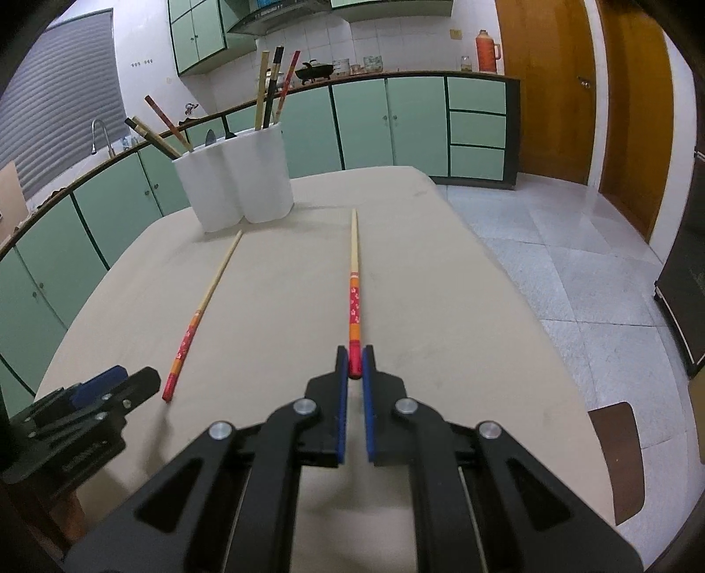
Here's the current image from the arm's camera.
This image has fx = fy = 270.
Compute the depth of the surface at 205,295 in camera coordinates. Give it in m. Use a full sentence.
Measured from the camera, the surface at 205,295 is 0.225 m away.
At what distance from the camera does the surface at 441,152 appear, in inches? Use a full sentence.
The depth of the surface at 441,152 is 59.1 in.
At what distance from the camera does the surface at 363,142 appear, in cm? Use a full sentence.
Relative to the camera, the surface at 363,142 sits at a depth of 159.6 cm.
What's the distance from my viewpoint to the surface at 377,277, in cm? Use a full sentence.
The z-distance from the camera to the surface at 377,277 is 21.6 cm.
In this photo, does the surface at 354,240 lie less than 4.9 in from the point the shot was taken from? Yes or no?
no
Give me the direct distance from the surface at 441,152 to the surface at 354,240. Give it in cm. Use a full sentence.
A string stretched from the surface at 441,152 to the surface at 354,240 would measure 159.2 cm.
